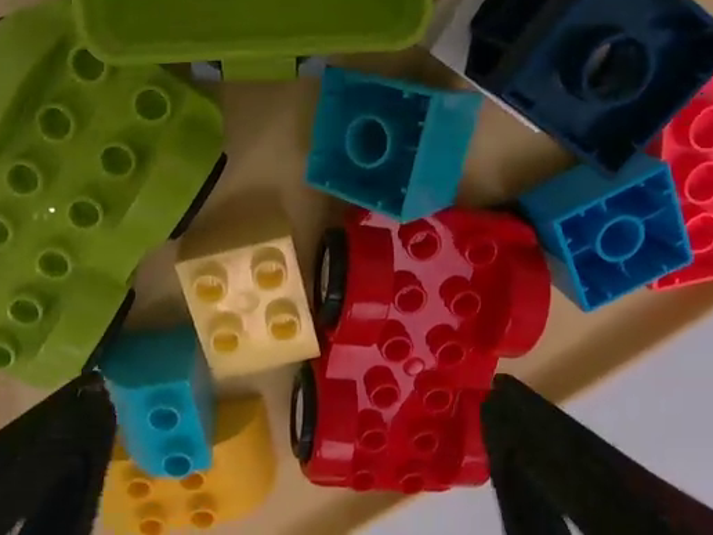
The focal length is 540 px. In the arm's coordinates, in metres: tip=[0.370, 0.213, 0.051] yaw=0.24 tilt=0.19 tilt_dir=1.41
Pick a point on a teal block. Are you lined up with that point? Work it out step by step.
Teal block: pixel (160, 409)
Going straight down, the gripper lands at: (279, 282)
Gap right in the picture ≈ -0.033 m
Gap up in the picture ≈ -0.035 m
Picture right, in the arm's axes = (cos(yaw), sin(yaw)) = (cos(0.24), sin(0.24)) = (0.971, 0.238)
Picture up, in the arm's axes = (-sin(yaw), cos(yaw)) = (-0.238, 0.971)
Move = gap right × picture right + gap up × picture up = -0.033 × (0.971, 0.238) + (-0.035) × (-0.238, 0.971) = (-0.024, -0.042) m
New position = tip + move = (0.370, 0.213) + (-0.024, -0.042) = (0.346, 0.171) m
Distance to move = √((-0.024)² + (-0.042)²) = 0.048 m
Lined up (within 0.02 m)? 0.048 ≥ 0.02, so no
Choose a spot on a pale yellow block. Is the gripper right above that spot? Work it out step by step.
Pale yellow block: pixel (250, 333)
Going straight down, the gripper lands at: (279, 282)
Gap right in the picture ≈ -0.008 m
Gap up in the picture ≈ -0.017 m
Picture right, in the arm's axes = (cos(yaw), sin(yaw)) = (cos(0.24), sin(0.24)) = (0.971, 0.238)
Picture up, in the arm's axes = (-sin(yaw), cos(yaw)) = (-0.238, 0.971)
Move = gap right × picture right + gap up × picture up = -0.008 × (0.971, 0.238) + (-0.017) × (-0.238, 0.971) = (-0.004, -0.018) m
New position = tip + move = (0.370, 0.213) + (-0.004, -0.018) = (0.366, 0.195) m
Distance to move = √((-0.004)² + (-0.018)²) = 0.018 m
Lined up (within 0.02 m)? 0.018 < 0.02, so yes
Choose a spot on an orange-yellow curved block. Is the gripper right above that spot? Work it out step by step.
Orange-yellow curved block: pixel (231, 459)
Going straight down, the gripper lands at: (279, 282)
Gap right in the picture ≈ -0.016 m
Gap up in the picture ≈ -0.065 m
Picture right, in the arm's axes = (cos(yaw), sin(yaw)) = (cos(0.24), sin(0.24)) = (0.971, 0.238)
Picture up, in the arm's axes = (-sin(yaw), cos(yaw)) = (-0.238, 0.971)
Move = gap right × picture right + gap up × picture up = -0.016 × (0.971, 0.238) + (-0.065) × (-0.238, 0.971) = (0.000, -0.067) m
New position = tip + move = (0.370, 0.213) + (0.000, -0.067) = (0.370, 0.146) m
Distance to move = √(0.000² + (-0.067)²) = 0.067 m
Lined up (within 0.02 m)? 0.067 ≥ 0.02, so no
